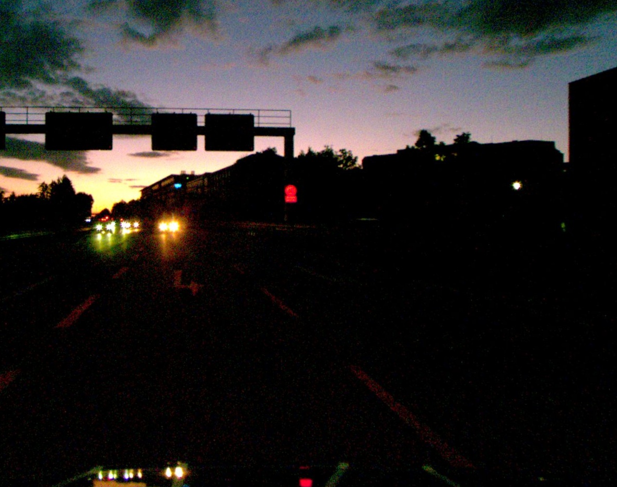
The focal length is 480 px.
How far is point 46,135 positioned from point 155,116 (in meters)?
6.60

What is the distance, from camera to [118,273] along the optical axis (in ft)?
46.5

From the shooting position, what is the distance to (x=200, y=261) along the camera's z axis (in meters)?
18.0

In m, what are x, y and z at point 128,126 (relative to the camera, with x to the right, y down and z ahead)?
(-10.23, -6.81, 25.86)

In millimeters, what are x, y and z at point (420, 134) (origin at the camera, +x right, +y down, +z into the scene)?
(13877, -14062, 66654)

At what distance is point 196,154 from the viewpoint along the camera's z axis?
2802 cm

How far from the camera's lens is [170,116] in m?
26.5

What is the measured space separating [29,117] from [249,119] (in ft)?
42.8

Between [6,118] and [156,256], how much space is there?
14.2 metres

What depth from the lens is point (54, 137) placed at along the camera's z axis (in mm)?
25400

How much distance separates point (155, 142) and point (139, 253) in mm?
8457

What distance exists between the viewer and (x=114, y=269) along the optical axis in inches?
603

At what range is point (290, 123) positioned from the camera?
28.1m

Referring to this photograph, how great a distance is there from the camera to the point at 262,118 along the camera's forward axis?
28.1 m

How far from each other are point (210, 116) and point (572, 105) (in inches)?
1790

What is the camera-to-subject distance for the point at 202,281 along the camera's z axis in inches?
484

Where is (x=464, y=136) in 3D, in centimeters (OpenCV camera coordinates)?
(1438, -1034, 5090)
